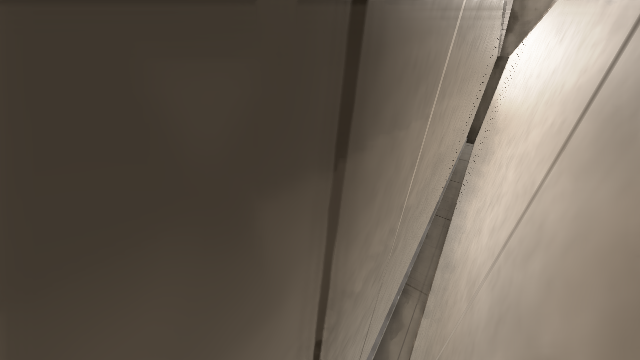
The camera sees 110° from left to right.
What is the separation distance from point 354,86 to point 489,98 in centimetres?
528.9

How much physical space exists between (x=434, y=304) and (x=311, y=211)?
1140 millimetres

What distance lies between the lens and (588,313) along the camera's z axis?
0.516 ft

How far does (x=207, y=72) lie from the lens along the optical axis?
6.3 centimetres

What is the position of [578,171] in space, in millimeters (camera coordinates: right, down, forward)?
(274, -9, 242)

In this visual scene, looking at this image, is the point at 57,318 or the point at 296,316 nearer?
the point at 57,318

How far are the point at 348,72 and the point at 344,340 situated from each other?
422 mm

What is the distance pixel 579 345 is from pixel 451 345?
1.329ft

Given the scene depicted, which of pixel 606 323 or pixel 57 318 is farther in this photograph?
pixel 606 323

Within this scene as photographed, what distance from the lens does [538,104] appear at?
53.1 centimetres

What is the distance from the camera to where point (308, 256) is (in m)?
0.157

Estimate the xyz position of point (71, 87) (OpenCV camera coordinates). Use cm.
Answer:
(-4.7, -1.8, 4.3)

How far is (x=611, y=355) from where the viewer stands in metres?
0.130

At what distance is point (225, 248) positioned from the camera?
0.295 ft

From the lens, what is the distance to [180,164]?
65mm

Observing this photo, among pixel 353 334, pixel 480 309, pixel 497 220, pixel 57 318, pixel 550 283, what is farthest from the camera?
pixel 497 220

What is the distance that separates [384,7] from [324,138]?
86 mm

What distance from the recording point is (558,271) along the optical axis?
20.9 centimetres

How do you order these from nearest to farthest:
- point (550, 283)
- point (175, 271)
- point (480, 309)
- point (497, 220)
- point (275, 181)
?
point (175, 271) → point (275, 181) → point (550, 283) → point (480, 309) → point (497, 220)

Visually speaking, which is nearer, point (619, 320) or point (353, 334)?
point (619, 320)

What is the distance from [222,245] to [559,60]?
748mm

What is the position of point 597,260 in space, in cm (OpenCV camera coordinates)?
(20.4, 5.9, 16.8)

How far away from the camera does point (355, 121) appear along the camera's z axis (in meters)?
0.150
